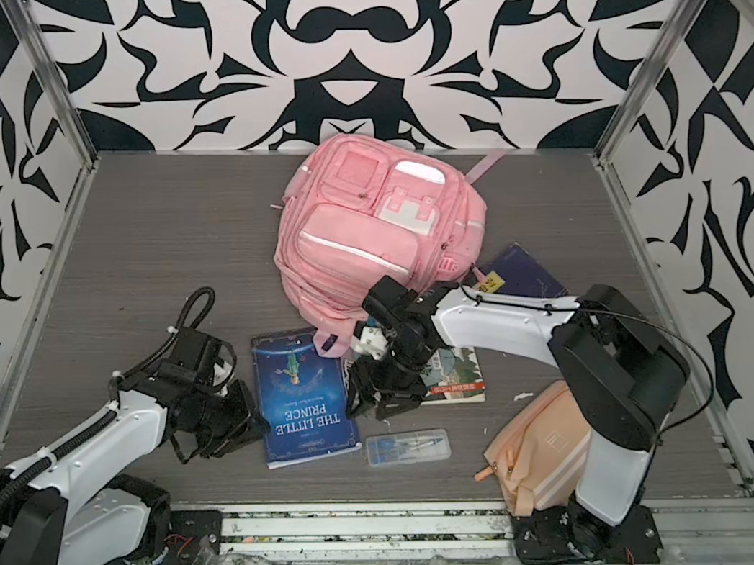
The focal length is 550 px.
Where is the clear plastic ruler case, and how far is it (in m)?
(404, 446), 0.826 m
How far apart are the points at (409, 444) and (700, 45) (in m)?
0.892
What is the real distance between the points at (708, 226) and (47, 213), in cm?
128.1
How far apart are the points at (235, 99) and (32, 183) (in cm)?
44.1
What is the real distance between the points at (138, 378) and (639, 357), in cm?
54.0
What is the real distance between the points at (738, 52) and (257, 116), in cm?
88.7
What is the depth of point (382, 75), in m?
1.140
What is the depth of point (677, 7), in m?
1.006
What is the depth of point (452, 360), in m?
0.921
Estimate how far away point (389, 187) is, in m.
1.107
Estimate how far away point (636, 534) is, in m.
0.750
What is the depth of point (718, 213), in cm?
93.6
